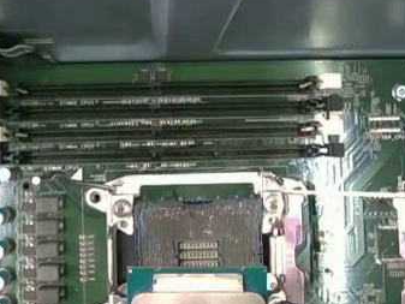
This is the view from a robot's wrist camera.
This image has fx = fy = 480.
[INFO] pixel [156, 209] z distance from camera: 0.220 m
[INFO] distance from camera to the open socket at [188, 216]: 0.221 m
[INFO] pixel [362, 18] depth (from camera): 0.178 m
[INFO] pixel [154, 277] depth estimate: 0.153 m
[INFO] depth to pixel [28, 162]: 0.217 m
